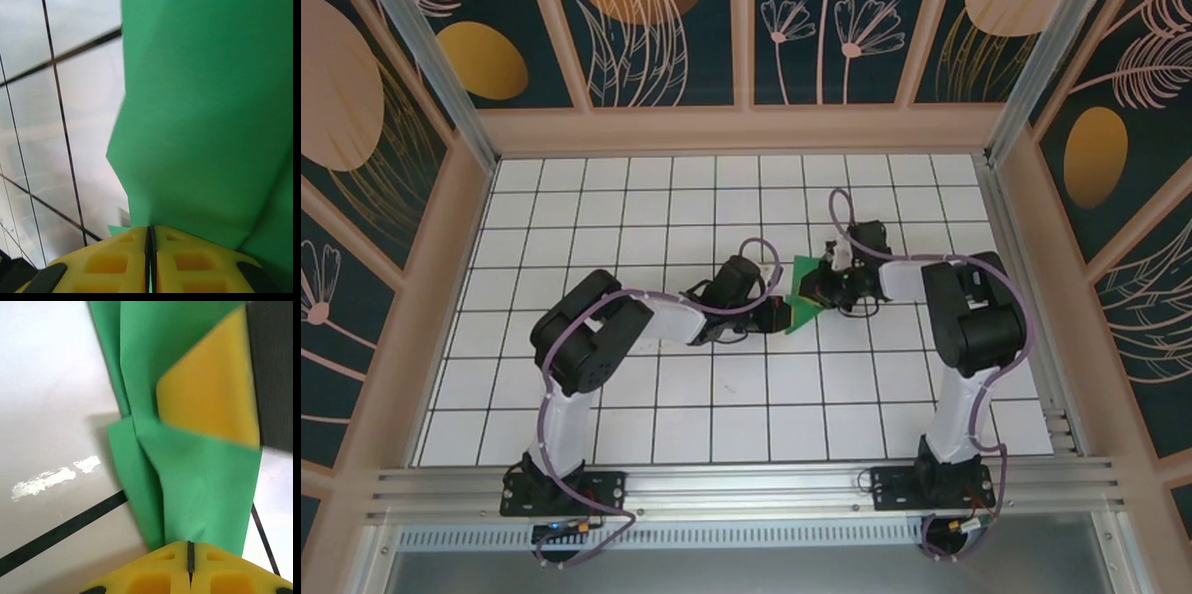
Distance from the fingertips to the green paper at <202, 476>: thirty-one millimetres.
